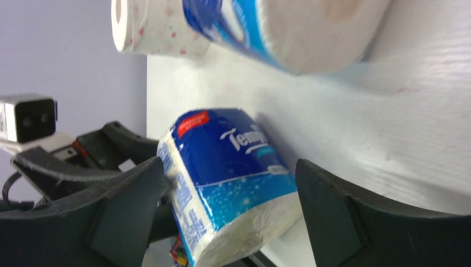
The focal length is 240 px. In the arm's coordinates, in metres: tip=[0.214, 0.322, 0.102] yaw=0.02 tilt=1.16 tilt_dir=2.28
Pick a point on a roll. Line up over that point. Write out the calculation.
Roll: pixel (308, 36)
Spot straight below the gripper: (322, 149)
Offset right in the image ~ 0.037 m, after correcting for the viewing angle (in raw pixels, the point is left of the landing spot)
Offset up in the image ~ 0.070 m
Image right, in the arm's axes = (cos(yaw), sin(yaw)) = (cos(0.02), sin(0.02)) = (1.000, 0.020)
Image up, in the arm's axes = (-sin(yaw), cos(yaw)) = (-0.020, 1.000)
Move = offset right * image right + offset up * image up = 0.037 * (1.000, 0.020) + 0.070 * (-0.020, 1.000) = (0.036, 0.071) m
New position = tip + move = (0.214, 0.322) + (0.036, 0.071) = (0.250, 0.393) m
Distance to move = sqrt(0.036**2 + 0.071**2) = 0.080 m
Lined up before the move (within 0.02 m)? 0.080 >= 0.02, so no
